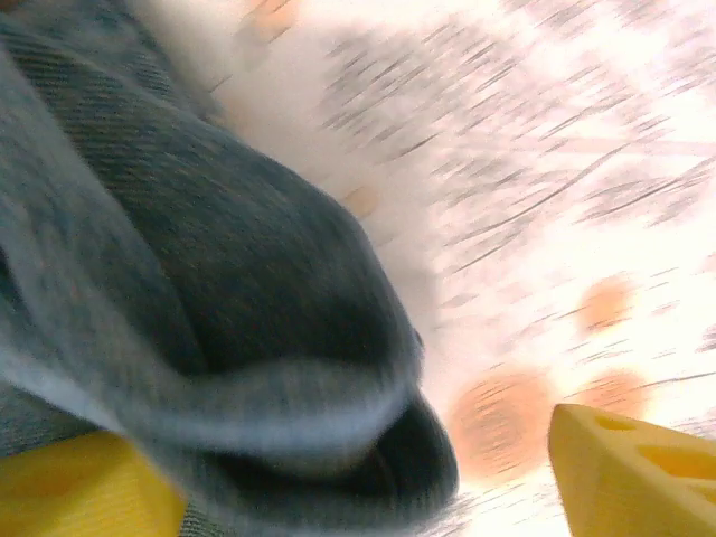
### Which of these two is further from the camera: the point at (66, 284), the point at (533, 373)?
The point at (533, 373).

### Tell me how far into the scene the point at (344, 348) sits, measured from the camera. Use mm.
About 104 mm.

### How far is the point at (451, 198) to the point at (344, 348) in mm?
About 54 mm.

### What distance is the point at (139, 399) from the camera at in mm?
About 77 mm.

